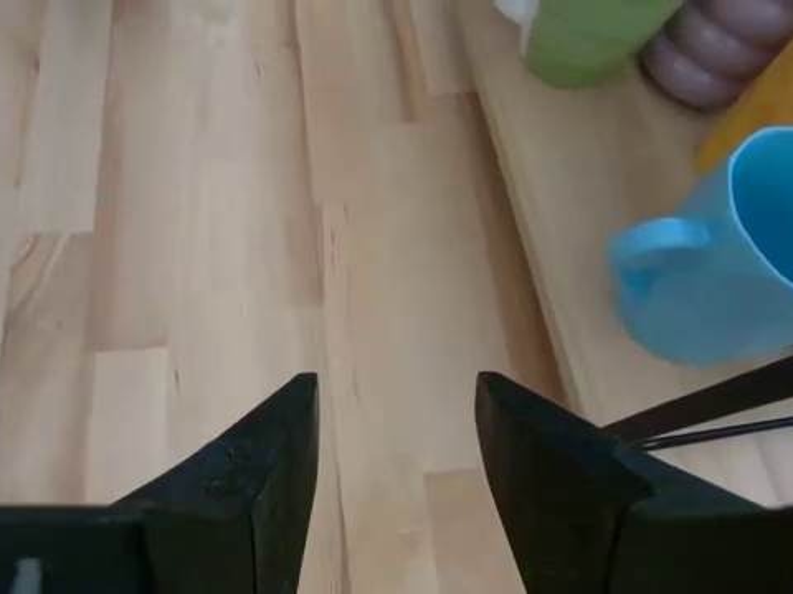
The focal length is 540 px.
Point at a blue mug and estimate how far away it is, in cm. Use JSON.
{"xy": [750, 274], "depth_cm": 20.9}
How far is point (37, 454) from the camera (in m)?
0.28
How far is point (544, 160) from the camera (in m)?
0.33
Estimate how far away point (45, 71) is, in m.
0.38
